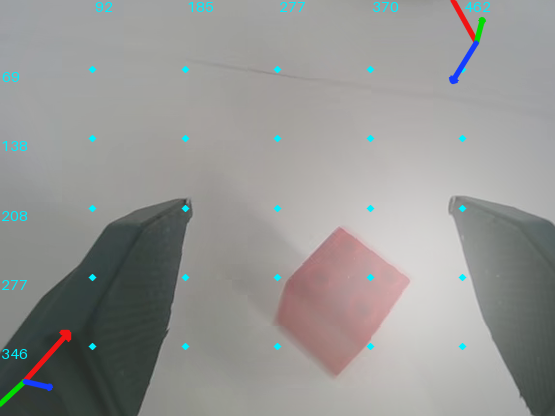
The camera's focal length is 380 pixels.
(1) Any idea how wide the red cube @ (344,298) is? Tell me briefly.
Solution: The red cube @ (344,298) has a width of 32 mm.
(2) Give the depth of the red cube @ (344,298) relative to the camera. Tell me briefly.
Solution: From the viewpoint of this photo, the red cube @ (344,298) is 125 mm away.
